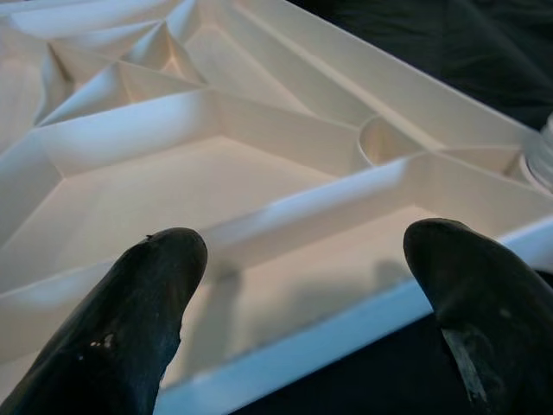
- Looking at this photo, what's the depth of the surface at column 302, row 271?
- Around 15.6 centimeters.
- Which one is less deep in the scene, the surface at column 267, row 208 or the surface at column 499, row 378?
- The surface at column 499, row 378.
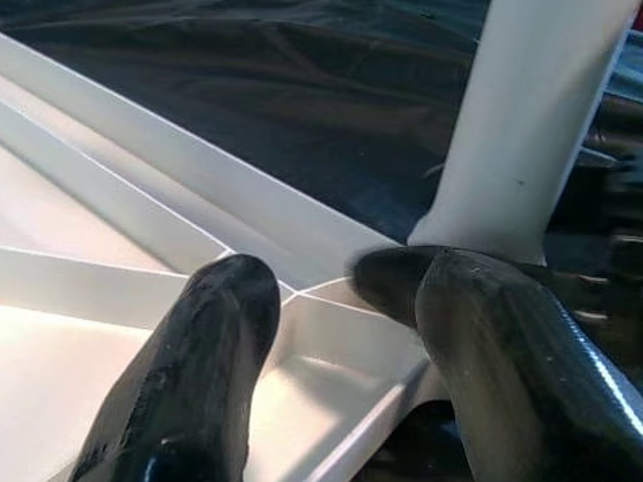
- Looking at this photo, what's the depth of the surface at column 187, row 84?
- Around 39.2 centimeters.
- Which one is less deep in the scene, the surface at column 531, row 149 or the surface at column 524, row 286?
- The surface at column 524, row 286.
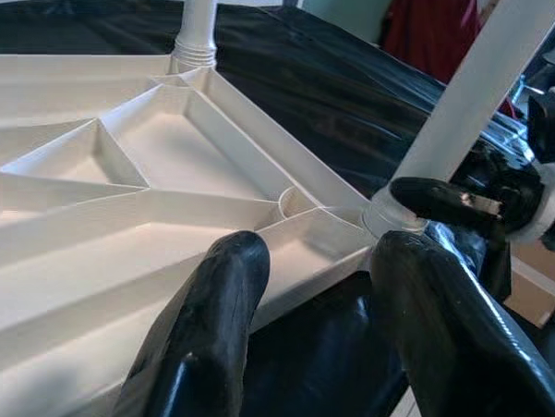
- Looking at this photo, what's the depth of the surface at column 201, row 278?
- Around 7.3 centimeters.
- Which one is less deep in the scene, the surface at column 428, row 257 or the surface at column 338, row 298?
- The surface at column 428, row 257.
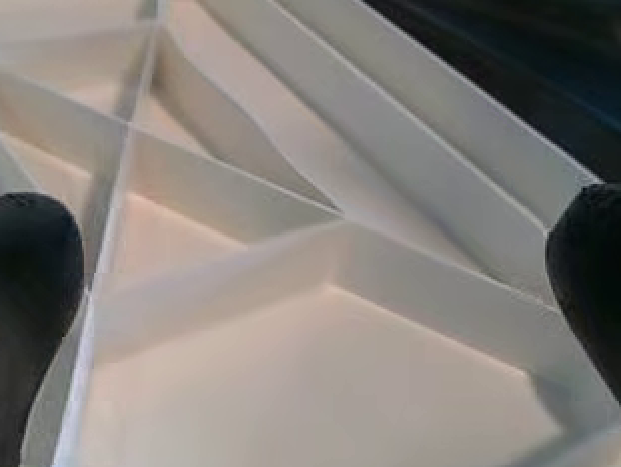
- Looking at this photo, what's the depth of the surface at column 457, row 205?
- Around 33.0 centimeters.
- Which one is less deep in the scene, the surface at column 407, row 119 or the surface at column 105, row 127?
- The surface at column 105, row 127.
